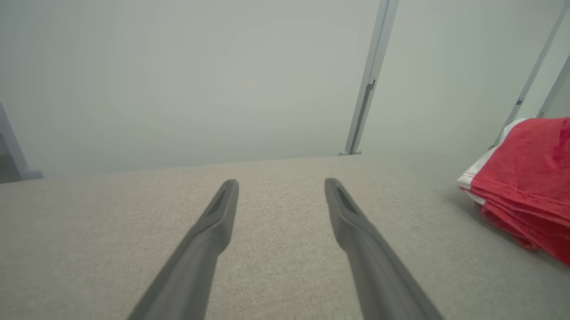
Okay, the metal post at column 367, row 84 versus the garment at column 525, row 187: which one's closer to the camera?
the garment
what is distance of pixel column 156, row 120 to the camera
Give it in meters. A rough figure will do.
approximately 0.59 m
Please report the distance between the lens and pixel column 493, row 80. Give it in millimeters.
approximately 932 mm
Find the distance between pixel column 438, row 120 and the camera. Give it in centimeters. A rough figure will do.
approximately 95 cm
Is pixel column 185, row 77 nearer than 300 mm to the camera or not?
no
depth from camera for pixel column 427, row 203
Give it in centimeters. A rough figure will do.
approximately 32 cm
